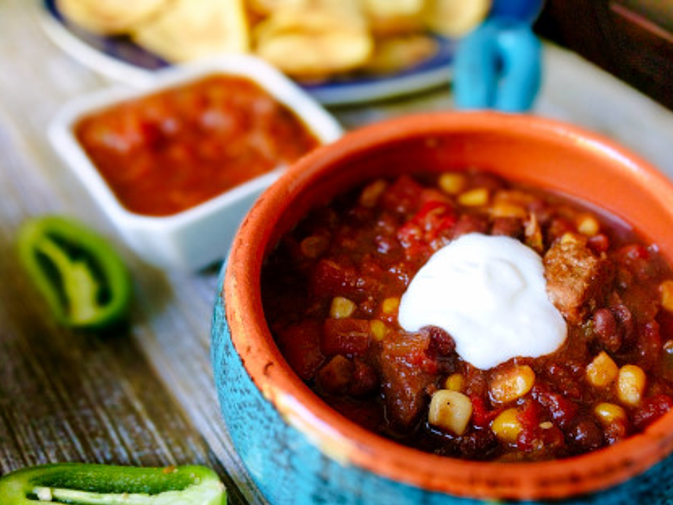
The real-world width of the green jalapeño slice near x=75, y=271 is close to three centimetres.
For the small white bowl near x=211, y=215, the width is eight centimetres.
The depth at the chunk of meat near x=406, y=377 is thirty-three centimetres.
From the camera's viewpoint, the closer of the green jalapeño slice near x=75, y=271 and the teal glazed pottery near x=450, y=492 is the teal glazed pottery.
A straight line from the teal glazed pottery near x=450, y=492 to the small white bowl near x=211, y=215 would be seventeen centimetres long.
